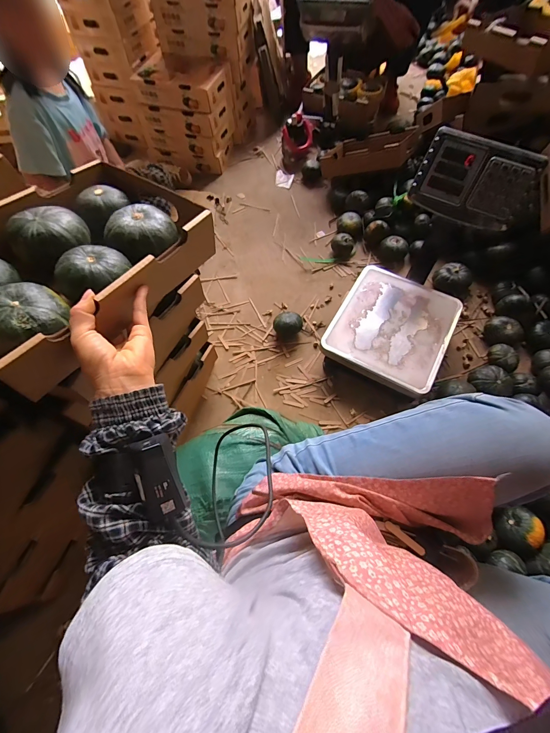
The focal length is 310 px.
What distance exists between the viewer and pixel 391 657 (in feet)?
0.50

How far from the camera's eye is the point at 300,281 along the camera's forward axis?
3.321 ft

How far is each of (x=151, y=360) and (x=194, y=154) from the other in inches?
47.46

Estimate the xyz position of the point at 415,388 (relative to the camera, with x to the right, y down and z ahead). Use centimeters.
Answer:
(34.0, 5.4, 75.2)

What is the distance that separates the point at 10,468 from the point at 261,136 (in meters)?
1.50

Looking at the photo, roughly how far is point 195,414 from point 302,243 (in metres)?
0.69

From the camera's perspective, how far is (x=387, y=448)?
0.42m

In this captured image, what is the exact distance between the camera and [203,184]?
4.006ft

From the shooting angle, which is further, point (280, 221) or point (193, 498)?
point (280, 221)

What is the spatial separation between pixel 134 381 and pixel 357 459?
1.017 ft

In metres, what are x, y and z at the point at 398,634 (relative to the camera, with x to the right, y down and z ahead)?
(0.066, 0.143, 0.166)

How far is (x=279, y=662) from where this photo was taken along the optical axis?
137mm

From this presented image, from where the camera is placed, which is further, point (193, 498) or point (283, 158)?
point (283, 158)

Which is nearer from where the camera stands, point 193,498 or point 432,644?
point 432,644

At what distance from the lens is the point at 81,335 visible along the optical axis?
0.30 meters

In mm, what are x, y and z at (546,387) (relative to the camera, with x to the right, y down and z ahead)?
(652, 52, 745)

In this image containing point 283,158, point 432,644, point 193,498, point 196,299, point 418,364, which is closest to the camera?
point 432,644

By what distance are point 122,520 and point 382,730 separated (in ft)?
0.73

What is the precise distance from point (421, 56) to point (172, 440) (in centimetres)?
196.4

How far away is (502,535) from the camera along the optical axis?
62.8 centimetres

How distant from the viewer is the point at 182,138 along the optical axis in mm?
1160

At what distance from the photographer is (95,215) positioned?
42.0 centimetres

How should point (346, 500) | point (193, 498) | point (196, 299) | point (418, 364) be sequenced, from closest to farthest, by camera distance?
point (346, 500) < point (193, 498) < point (196, 299) < point (418, 364)
